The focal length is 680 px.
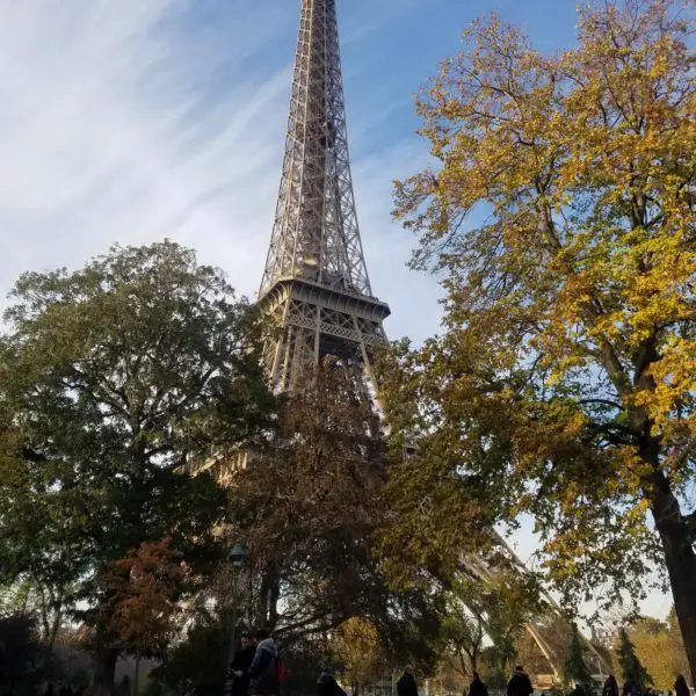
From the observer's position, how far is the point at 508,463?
12.5m

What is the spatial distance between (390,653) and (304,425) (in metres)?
8.06

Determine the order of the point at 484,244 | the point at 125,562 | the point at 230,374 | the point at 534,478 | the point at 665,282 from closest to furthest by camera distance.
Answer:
1. the point at 665,282
2. the point at 534,478
3. the point at 484,244
4. the point at 125,562
5. the point at 230,374

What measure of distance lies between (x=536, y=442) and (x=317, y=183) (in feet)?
177

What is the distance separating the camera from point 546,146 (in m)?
12.8

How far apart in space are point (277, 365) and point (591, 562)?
33155mm

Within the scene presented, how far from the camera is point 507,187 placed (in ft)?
42.5

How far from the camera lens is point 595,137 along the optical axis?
11797mm

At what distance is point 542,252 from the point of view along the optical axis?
13320 mm

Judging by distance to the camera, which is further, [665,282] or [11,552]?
[11,552]

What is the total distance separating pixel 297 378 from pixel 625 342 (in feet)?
49.5

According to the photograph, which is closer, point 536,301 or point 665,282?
point 665,282

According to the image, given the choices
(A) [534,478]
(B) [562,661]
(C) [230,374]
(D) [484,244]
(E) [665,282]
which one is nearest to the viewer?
(E) [665,282]

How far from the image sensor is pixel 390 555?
47.0 feet

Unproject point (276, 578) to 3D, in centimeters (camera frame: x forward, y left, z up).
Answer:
(2109, 220, -710)

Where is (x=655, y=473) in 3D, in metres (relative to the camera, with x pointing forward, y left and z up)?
(11.75, -5.29, -2.16)

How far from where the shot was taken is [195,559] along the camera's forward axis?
71.5 ft

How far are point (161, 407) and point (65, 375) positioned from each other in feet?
10.9

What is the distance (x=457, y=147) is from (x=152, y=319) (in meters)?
12.5

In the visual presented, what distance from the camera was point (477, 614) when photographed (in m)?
30.9

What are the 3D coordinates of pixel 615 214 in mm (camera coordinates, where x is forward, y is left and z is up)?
(13188, -5154, 2583)

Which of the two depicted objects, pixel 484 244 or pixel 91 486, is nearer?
pixel 484 244

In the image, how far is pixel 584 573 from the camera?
11.8 metres
